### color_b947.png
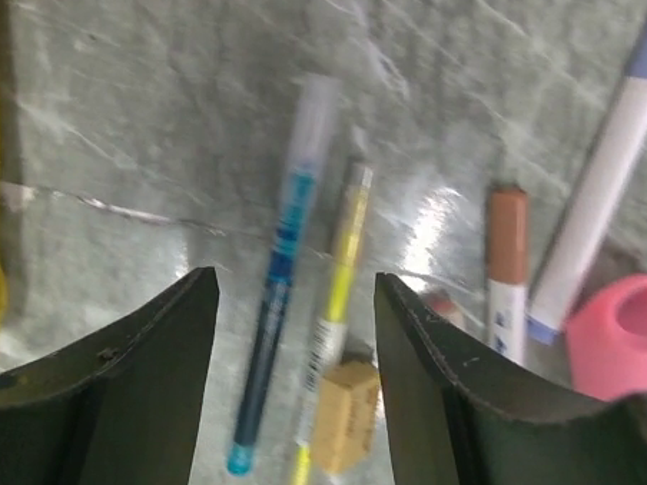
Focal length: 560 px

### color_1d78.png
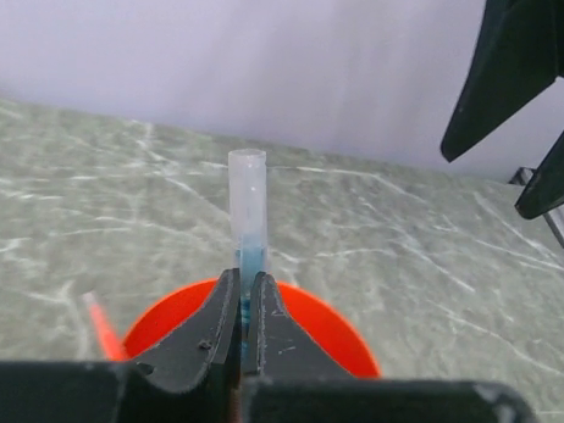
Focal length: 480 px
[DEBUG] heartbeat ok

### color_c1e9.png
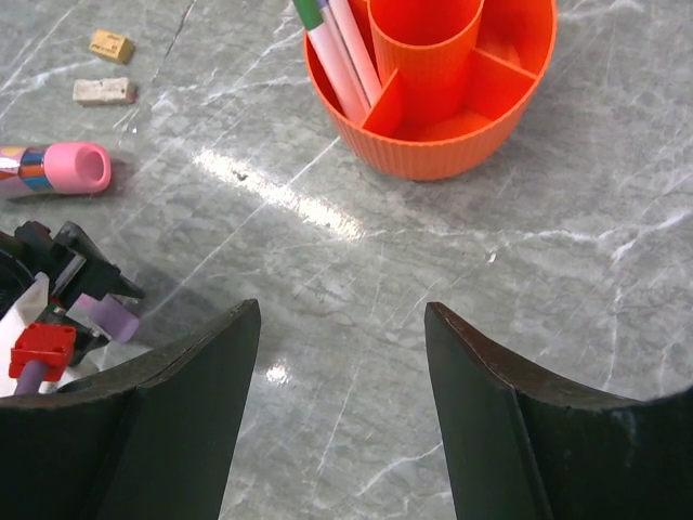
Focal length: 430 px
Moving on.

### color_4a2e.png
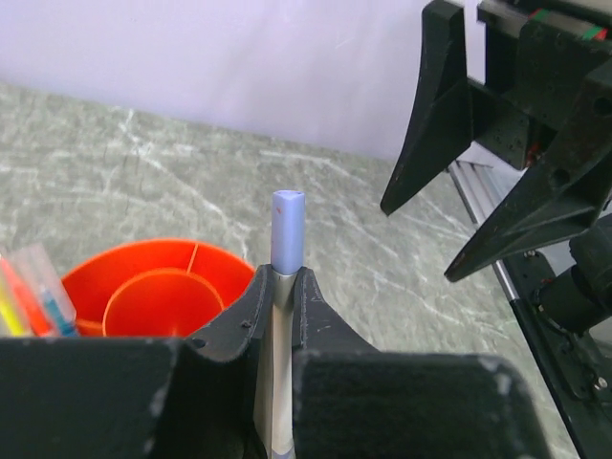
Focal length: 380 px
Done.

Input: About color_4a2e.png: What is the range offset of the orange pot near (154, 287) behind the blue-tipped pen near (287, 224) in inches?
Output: 3.3
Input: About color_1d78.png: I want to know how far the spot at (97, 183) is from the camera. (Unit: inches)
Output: 18.2
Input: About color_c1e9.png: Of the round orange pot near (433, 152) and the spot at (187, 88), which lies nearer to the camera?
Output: round orange pot near (433, 152)
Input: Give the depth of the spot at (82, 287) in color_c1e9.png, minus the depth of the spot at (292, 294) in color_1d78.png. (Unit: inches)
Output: -2.5
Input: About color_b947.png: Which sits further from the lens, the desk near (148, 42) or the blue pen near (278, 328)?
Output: blue pen
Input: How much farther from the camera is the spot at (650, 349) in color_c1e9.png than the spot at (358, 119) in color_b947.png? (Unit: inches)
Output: 4.6
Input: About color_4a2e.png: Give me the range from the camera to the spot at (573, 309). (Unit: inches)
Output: 16.0
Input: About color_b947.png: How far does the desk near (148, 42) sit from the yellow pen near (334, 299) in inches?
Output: 3.9
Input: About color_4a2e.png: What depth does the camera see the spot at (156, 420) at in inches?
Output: 1.2
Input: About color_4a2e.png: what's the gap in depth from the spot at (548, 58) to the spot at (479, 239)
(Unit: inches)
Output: 1.2
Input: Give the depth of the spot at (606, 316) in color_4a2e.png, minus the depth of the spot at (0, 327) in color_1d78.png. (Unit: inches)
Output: 2.3
